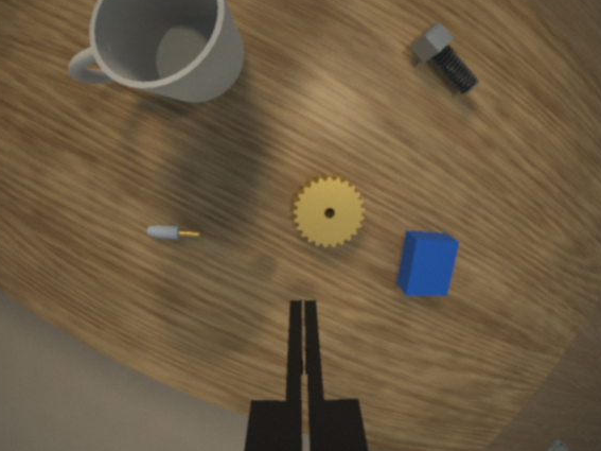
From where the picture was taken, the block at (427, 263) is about 10.8 inches away.
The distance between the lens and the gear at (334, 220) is 10.4 inches.
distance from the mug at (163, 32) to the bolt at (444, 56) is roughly 8.4 inches
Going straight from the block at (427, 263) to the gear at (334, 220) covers 3.4 inches.
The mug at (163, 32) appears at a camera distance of 9.0 inches.
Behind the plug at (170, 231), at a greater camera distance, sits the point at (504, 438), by 41.4 inches.
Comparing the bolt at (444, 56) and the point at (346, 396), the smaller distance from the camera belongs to the bolt at (444, 56).
